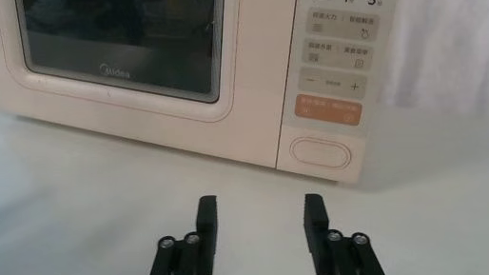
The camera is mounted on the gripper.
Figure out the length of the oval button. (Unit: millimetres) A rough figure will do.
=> 58
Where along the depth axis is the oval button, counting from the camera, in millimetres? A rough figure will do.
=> 361
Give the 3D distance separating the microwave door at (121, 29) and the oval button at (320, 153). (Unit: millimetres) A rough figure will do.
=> 230
